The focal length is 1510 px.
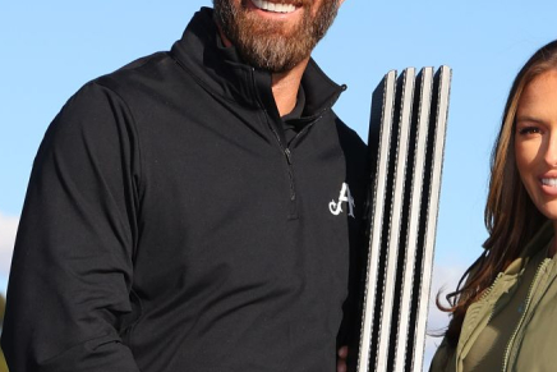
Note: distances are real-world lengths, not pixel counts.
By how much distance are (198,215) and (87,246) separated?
0.41 meters

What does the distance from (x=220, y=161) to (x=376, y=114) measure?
73 centimetres

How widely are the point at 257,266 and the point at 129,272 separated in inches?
16.2

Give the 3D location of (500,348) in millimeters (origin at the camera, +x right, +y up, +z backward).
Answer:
(709, -519, -4798)

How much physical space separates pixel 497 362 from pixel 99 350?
4.42 ft

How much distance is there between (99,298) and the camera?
166 inches

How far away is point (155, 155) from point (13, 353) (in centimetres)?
75

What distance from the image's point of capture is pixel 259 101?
483 cm

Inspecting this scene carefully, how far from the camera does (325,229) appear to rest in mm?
4860

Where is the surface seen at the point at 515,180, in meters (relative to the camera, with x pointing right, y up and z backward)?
(0.82, 0.02, -5.19)

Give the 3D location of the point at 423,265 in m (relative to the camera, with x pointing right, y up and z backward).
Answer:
(0.45, -0.25, -4.71)

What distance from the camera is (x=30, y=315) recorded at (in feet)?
13.8

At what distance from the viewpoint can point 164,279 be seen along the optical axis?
451 cm

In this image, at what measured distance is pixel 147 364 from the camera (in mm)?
4472

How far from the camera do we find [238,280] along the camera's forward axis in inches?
179

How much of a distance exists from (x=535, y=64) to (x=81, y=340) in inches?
71.9

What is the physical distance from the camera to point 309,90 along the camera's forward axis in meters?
5.07

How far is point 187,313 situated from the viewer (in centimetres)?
450

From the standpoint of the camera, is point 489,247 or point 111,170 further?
point 489,247
